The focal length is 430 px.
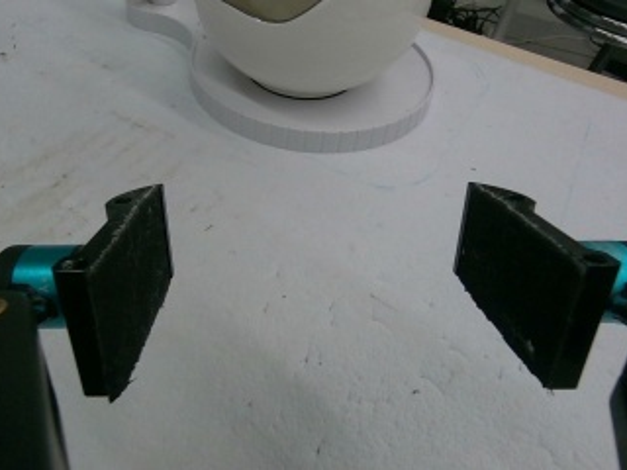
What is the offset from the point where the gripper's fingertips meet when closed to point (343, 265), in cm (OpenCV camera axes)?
(1.4, 0.8, 8.7)

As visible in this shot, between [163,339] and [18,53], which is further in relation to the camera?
[18,53]

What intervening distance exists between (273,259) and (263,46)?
109mm

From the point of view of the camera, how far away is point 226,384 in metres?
0.157

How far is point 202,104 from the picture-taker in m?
0.265

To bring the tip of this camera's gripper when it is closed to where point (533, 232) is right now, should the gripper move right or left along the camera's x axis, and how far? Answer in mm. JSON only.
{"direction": "right", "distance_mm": 44}

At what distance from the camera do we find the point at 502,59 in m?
0.351

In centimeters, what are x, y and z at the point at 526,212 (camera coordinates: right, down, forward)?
(4.5, -0.5, 9.5)

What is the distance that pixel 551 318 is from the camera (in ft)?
0.275

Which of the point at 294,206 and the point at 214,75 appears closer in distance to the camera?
the point at 294,206

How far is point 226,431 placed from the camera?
0.147m

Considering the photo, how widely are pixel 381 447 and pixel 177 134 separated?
0.196m

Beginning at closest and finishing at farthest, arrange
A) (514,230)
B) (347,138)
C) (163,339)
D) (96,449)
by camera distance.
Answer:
(514,230), (96,449), (163,339), (347,138)

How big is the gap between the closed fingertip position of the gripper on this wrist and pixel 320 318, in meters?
0.074

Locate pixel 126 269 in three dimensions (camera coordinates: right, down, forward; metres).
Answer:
(-0.039, 0.007, 0.086)

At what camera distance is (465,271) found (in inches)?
4.65

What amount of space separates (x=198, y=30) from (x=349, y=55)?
0.143m

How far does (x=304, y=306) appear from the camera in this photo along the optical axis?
7.22 inches

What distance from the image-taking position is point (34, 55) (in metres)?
0.285

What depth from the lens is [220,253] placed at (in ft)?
0.643

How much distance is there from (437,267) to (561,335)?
12.5 centimetres

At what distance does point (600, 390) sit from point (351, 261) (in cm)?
11.0

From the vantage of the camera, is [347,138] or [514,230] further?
[347,138]

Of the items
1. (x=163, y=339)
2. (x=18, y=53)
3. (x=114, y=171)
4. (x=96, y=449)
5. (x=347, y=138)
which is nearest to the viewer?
(x=96, y=449)

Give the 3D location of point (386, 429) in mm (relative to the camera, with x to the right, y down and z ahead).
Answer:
(26, 70, 155)

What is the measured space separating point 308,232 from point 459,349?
8.5 centimetres

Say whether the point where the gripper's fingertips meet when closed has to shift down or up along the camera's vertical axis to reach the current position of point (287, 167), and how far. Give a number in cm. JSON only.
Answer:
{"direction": "up", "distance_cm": 4.4}
